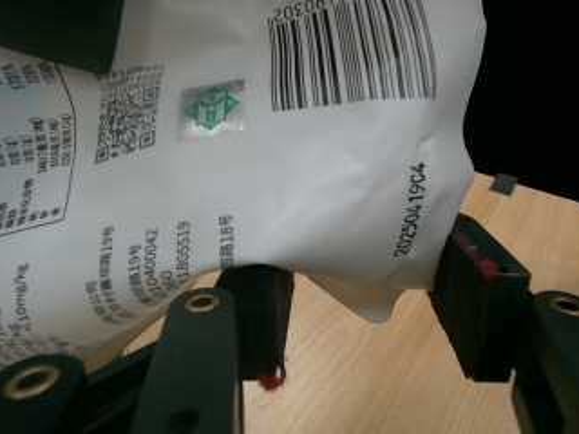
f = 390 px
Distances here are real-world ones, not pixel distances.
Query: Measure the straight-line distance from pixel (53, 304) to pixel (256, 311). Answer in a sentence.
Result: The actual distance between pixel (53, 304) and pixel (256, 311) is close to 0.038 metres.
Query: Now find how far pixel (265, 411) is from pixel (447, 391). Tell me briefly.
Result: Between pixel (447, 391) and pixel (265, 411), the distance is 0.095 metres.
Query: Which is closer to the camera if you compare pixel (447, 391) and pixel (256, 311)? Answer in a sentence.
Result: From the camera's viewpoint, the closer of pixel (447, 391) and pixel (256, 311) is pixel (256, 311).
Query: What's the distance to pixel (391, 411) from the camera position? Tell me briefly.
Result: Along the camera's viewing axis, pixel (391, 411) is 0.190 metres out.
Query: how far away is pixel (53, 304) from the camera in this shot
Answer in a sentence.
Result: The estimated depth of pixel (53, 304) from the camera is 0.075 metres.
